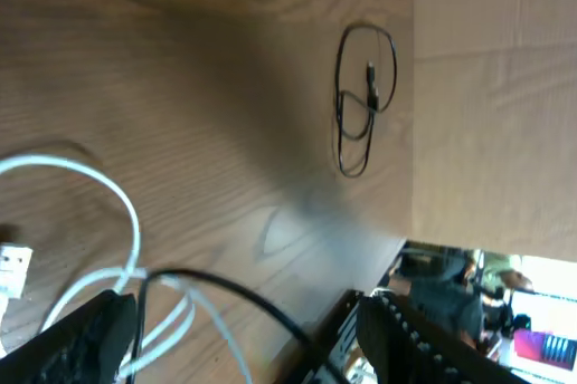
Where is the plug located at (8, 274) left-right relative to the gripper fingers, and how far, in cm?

11.9 to the left

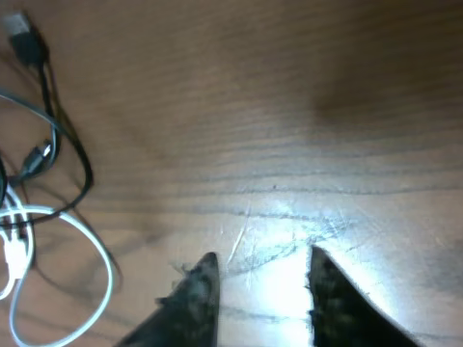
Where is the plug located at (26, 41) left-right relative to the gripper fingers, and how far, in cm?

13.8 to the left

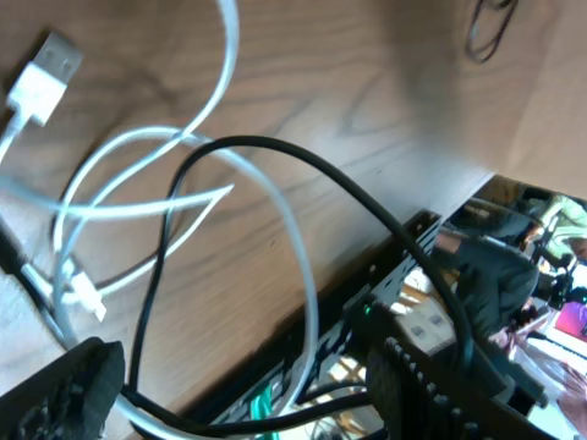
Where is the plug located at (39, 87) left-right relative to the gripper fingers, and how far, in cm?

7.1 to the left

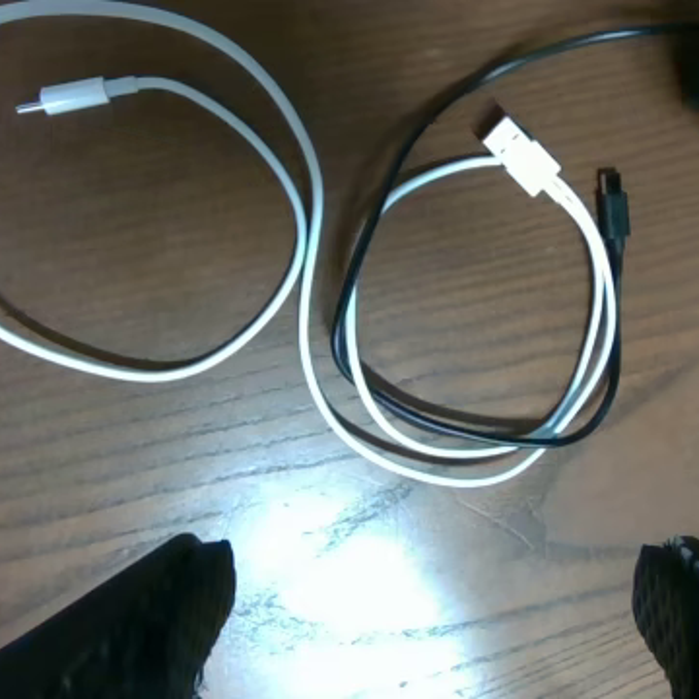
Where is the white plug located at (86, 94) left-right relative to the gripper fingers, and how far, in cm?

9.9 to the left

